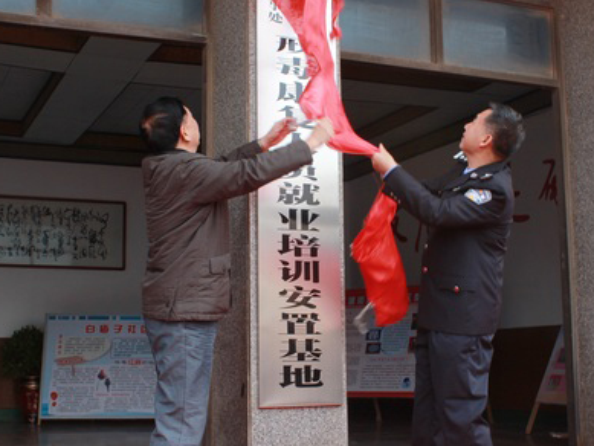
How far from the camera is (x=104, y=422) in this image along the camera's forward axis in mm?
9233

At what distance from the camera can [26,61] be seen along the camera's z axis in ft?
23.2

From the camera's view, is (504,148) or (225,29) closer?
(504,148)

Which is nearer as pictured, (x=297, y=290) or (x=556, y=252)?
(x=297, y=290)

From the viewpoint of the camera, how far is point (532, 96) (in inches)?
298

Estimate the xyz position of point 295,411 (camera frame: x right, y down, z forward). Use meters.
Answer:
(-0.01, 0.73, 3.50)

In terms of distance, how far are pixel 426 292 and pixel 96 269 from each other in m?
7.04

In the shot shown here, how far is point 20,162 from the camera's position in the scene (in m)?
9.61

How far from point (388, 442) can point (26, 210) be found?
16.5 ft

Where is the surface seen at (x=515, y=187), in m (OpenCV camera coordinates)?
(1.91, -0.31, 7.87)

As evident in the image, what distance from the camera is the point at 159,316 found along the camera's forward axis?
2.98 m

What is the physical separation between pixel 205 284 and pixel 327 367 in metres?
0.79

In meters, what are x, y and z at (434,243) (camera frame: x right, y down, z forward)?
(0.50, 0.08, 3.29)

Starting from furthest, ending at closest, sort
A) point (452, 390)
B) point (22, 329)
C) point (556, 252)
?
point (22, 329) > point (556, 252) > point (452, 390)

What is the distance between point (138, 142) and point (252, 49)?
20.3ft

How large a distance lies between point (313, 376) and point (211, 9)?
1.67 metres

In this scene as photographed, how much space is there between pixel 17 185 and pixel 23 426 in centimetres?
254

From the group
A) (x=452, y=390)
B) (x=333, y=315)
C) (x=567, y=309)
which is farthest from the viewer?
(x=567, y=309)

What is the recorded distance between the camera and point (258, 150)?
3.34m

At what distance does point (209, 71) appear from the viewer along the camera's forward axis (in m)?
3.99

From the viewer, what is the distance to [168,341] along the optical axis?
297 centimetres

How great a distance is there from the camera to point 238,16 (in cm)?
376

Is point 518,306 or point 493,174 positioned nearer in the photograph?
point 493,174
